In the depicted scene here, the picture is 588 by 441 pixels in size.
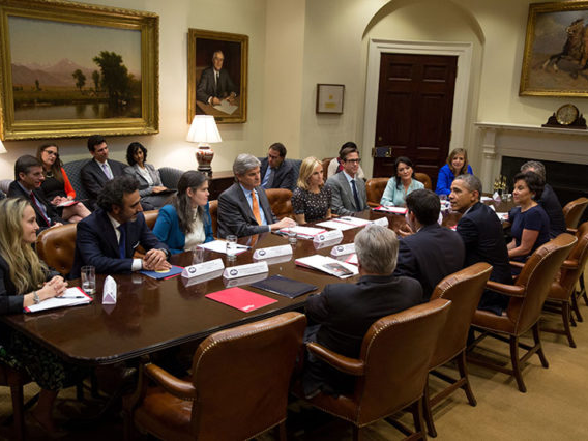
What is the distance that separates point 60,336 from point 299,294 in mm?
1180

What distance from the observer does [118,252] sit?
3326 millimetres

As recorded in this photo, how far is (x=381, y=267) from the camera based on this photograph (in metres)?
2.54

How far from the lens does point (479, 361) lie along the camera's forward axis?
13.1 ft

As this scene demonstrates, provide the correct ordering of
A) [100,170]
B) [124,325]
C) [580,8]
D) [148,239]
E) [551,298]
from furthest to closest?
[580,8]
[100,170]
[551,298]
[148,239]
[124,325]

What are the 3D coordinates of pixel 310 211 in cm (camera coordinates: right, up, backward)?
(14, 8, -508)

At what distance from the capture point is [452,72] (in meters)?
8.67

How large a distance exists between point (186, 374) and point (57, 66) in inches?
168

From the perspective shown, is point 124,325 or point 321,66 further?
point 321,66

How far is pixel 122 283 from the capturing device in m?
3.01

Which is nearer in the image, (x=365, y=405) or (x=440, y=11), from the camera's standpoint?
(x=365, y=405)

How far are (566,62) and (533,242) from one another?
15.1 ft

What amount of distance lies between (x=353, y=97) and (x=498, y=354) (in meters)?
4.86

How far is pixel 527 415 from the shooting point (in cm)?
351

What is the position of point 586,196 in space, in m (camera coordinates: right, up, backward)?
(3.96, 0.33, -7.80)

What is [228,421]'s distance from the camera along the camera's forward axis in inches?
88.0

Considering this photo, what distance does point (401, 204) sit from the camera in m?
5.77

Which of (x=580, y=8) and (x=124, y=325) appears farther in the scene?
(x=580, y=8)

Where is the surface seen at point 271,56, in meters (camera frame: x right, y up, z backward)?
(-0.32, 2.33, -8.06)

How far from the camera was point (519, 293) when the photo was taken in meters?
3.57

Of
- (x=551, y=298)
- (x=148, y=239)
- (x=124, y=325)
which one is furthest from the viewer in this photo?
(x=551, y=298)

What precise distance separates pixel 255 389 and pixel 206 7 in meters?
6.15

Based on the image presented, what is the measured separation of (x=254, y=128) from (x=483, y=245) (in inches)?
198
